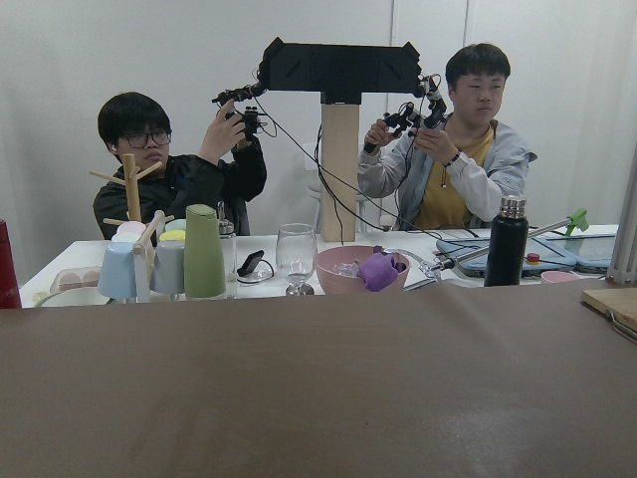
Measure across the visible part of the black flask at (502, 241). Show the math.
Physical span ≈ 6.6 cm
Edge pixels: (490, 240), (524, 244)
Span in the image = √((524 - 490)² + (244 - 240)²) = 34 px
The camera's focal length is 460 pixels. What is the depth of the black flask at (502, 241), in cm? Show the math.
Depth = focal length · physical span / span in the image = 460 · 6.6 / 34 = 89.3 cm
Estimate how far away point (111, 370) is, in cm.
54.8
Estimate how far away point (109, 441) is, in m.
0.438
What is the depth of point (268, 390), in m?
0.518
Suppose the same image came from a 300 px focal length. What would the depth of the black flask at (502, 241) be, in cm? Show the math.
Depth = focal length · physical span / span in the image = 300 · 6.6 / 34 = 58.2 cm
